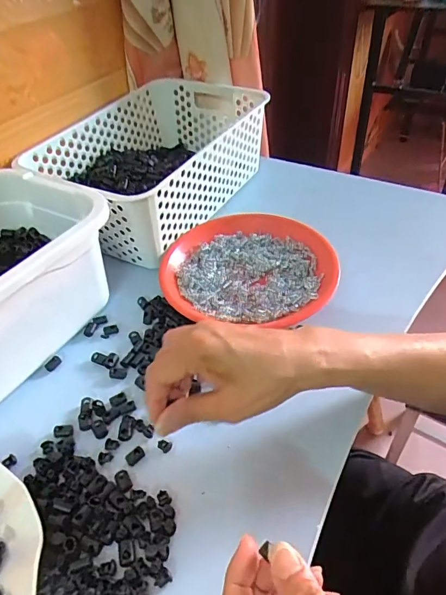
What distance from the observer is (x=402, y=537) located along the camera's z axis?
45.9 centimetres

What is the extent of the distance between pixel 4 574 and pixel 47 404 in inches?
5.62

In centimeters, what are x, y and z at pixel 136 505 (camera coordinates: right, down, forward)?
(-6.5, 15.5, 32.1)

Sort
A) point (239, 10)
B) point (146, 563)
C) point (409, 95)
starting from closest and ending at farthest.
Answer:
1. point (146, 563)
2. point (239, 10)
3. point (409, 95)

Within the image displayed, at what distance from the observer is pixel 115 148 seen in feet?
2.075

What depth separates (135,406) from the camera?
1.274 feet

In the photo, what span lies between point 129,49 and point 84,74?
7.2 centimetres

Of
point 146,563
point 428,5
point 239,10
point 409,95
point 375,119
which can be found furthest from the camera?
point 375,119

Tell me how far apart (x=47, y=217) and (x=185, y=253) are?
0.526 feet

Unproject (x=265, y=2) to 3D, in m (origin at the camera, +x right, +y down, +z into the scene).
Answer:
(0.119, -0.821, 1.199)

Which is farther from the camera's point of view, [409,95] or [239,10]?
[409,95]

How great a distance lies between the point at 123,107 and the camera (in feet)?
2.044

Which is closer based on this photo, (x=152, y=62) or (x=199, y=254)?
(x=199, y=254)

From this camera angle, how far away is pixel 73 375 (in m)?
0.417

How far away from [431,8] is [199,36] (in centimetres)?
100.0

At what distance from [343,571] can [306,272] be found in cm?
32.2

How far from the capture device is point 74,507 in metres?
0.314

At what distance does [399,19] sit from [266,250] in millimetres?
1236

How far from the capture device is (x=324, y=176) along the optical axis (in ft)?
2.194

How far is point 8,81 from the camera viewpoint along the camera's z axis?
477 mm

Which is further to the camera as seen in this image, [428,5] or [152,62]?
[428,5]

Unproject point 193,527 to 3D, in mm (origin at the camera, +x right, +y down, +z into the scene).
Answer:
(-21, 166, 312)

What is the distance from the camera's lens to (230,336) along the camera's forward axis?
0.314 metres
